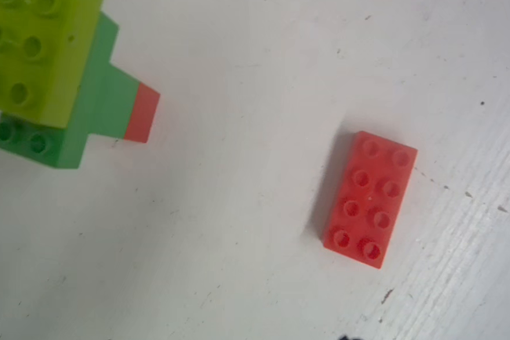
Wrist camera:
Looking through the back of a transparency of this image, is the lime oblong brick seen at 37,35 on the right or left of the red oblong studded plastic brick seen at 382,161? Right
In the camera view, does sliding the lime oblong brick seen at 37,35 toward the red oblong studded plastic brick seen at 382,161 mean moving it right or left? Right
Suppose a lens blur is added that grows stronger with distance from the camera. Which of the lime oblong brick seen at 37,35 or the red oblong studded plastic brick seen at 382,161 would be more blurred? The red oblong studded plastic brick
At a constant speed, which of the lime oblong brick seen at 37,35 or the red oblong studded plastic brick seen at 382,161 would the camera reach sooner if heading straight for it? The lime oblong brick
